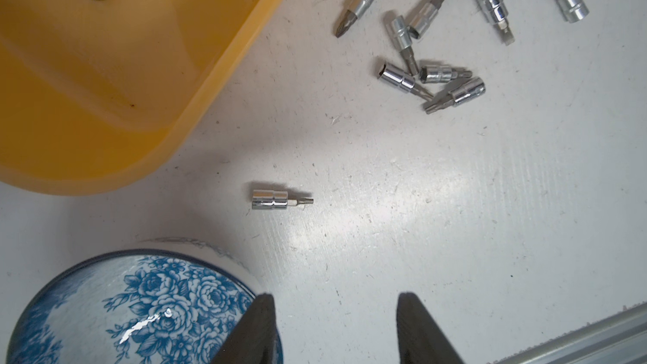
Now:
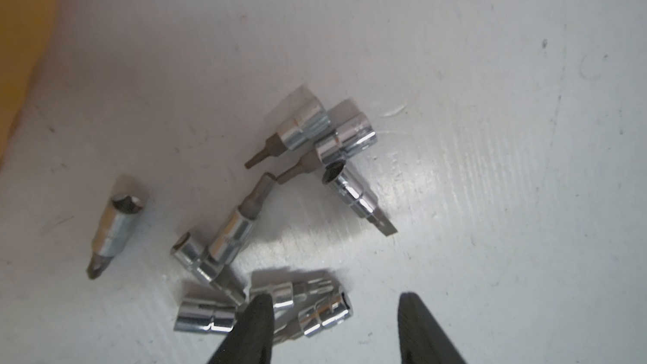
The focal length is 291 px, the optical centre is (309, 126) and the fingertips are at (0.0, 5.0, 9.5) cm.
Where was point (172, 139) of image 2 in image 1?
out of view
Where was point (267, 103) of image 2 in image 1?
out of view
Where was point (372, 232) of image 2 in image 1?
[496, 43]
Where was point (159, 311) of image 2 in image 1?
[362, 77]
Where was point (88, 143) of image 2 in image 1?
out of view
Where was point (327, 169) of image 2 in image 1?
out of view
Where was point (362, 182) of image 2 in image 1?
out of view
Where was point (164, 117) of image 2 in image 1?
out of view
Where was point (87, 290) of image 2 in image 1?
[325, 51]
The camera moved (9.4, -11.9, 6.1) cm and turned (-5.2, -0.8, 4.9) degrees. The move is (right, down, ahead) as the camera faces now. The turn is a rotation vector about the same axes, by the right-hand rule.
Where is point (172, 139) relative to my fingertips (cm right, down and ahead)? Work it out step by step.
Same point in image 1: out of view, so can't triangulate
Depth ≈ 10.5 cm
Right of the camera = (x - centre x) · depth / focal length = (172 - 309) · 10.5 / 291 = -4.9 cm
Down from the camera = (y - centre y) · depth / focal length = (139 - 126) · 10.5 / 291 = 0.5 cm
Offset = (right, down, depth) - fingertips = (-4.9, 0.5, 10.5) - (0.0, 5.0, 9.5) = (-4.9, -4.5, 1.0) cm
If I closed now, would that point be between the fingertips? no
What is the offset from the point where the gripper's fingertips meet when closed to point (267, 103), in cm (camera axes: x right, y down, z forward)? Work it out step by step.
Same point in image 1: out of view, so can't triangulate
Depth ≈ 10.6 cm
Right of the camera = (x - centre x) · depth / focal length = (267 - 309) · 10.6 / 291 = -1.5 cm
Down from the camera = (y - centre y) · depth / focal length = (103 - 126) · 10.6 / 291 = -0.8 cm
Offset = (right, down, depth) - fingertips = (-1.5, -0.8, 10.6) - (0.0, 5.0, 9.5) = (-1.5, -5.8, 1.1) cm
If I closed now, would that point be between the fingertips? no
